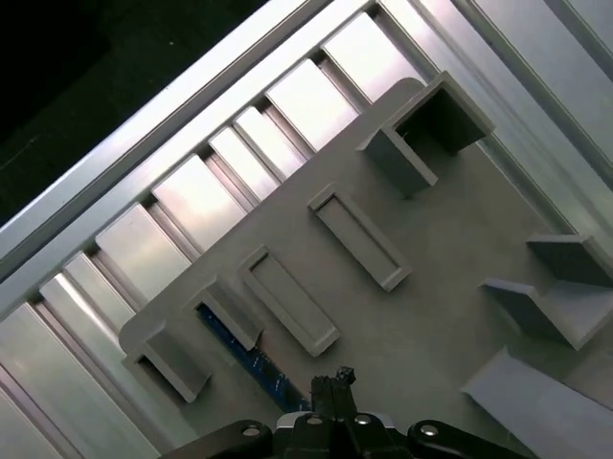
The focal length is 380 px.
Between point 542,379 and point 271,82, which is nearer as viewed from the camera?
point 542,379

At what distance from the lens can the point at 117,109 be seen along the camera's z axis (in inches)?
37.20

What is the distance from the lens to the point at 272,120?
0.21m

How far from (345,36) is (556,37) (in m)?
0.12

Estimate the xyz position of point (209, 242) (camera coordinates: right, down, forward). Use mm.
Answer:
(-51, 4, 200)

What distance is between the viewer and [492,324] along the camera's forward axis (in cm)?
19.7

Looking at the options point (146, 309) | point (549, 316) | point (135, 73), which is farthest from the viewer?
point (135, 73)

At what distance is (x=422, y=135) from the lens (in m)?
0.20

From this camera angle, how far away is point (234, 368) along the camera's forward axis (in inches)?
7.68

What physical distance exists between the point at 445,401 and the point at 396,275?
75 mm

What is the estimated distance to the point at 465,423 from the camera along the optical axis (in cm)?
19.8

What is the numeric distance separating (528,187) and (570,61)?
0.07 m

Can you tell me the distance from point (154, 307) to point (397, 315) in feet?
0.41

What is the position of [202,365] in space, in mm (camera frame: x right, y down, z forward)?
(-53, 67, 194)

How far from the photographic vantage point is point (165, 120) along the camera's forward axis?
200 mm

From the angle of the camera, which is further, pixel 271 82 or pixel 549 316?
pixel 271 82

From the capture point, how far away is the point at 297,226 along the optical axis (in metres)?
0.20

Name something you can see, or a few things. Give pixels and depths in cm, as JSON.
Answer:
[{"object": "ram", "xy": [243, 350], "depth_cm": 17.3}]
